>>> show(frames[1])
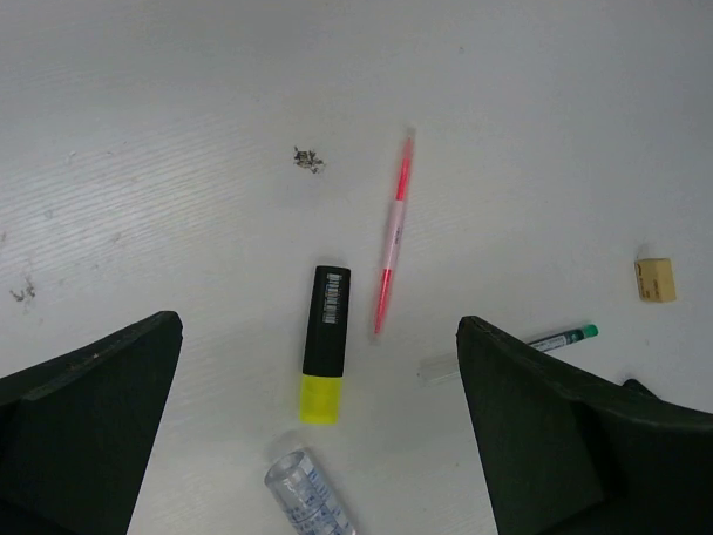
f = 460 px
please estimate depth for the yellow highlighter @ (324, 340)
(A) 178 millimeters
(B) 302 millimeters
B
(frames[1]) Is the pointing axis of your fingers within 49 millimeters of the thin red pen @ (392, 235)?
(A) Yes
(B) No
B
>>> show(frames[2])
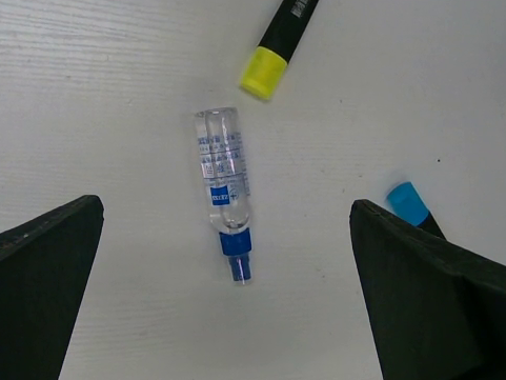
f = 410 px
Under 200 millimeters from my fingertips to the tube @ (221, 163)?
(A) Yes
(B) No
A
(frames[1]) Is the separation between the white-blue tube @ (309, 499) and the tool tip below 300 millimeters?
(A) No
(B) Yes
B
